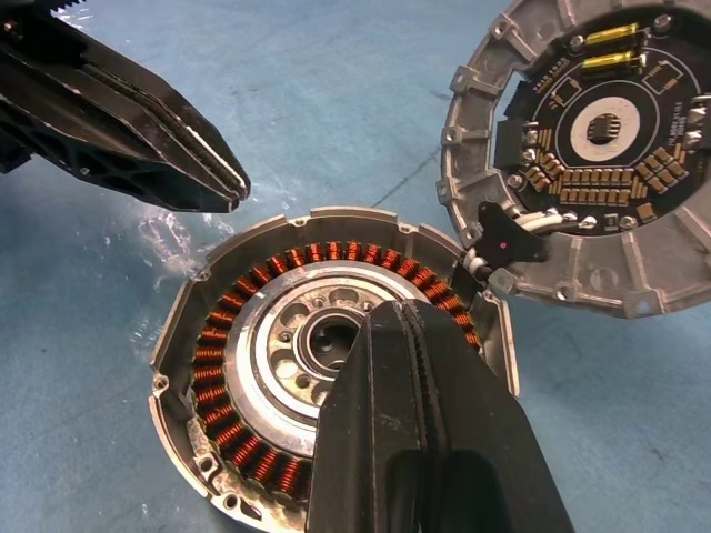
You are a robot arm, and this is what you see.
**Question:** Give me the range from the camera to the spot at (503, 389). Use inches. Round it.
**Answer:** roughly 3 in

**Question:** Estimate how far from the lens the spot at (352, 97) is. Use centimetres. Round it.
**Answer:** roughly 24 cm

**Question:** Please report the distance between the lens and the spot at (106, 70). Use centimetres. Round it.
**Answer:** roughly 11 cm

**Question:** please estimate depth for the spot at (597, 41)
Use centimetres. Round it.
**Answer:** roughly 11 cm

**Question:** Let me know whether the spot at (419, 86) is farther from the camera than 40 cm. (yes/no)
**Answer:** no

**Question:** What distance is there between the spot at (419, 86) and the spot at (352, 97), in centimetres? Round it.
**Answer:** roughly 4 cm

